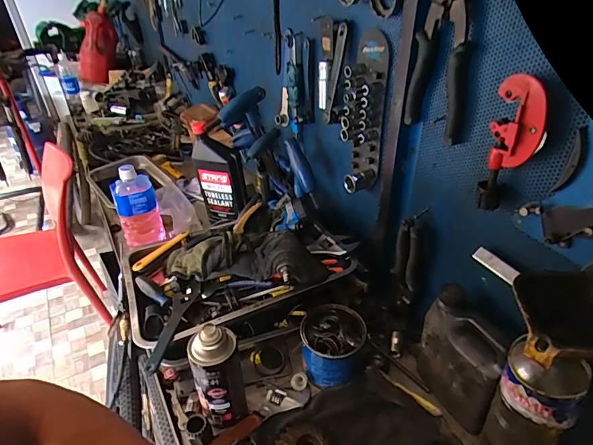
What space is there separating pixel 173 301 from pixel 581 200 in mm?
590

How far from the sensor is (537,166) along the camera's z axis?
442mm

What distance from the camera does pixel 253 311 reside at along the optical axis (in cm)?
66.5

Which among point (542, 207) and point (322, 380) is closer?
point (542, 207)

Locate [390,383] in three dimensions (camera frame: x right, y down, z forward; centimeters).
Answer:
(14.6, 24.9, 63.7)

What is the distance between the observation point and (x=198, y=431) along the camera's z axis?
1.830 ft

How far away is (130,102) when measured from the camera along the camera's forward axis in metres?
1.628

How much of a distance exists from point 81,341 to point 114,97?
41.90 inches

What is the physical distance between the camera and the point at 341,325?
2.105ft

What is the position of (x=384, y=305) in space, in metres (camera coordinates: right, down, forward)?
(0.162, 0.153, 0.755)

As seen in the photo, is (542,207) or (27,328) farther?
(27,328)

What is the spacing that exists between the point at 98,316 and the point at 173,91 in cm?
108.8

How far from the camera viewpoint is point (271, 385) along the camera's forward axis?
26.06 inches

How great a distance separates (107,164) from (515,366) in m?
1.148

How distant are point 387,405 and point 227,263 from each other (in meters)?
0.332

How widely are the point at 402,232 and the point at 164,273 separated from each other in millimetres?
454

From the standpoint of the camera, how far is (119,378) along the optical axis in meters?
0.964

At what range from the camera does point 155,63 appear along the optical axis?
1.726 meters

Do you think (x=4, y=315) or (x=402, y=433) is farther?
(x=4, y=315)

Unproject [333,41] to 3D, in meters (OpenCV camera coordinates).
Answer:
(0.058, -0.290, 0.657)

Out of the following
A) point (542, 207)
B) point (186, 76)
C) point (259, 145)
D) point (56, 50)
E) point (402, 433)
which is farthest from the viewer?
point (56, 50)

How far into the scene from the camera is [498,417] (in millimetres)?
488

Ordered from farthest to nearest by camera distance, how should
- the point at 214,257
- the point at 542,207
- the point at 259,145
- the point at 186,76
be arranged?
1. the point at 186,76
2. the point at 259,145
3. the point at 214,257
4. the point at 542,207
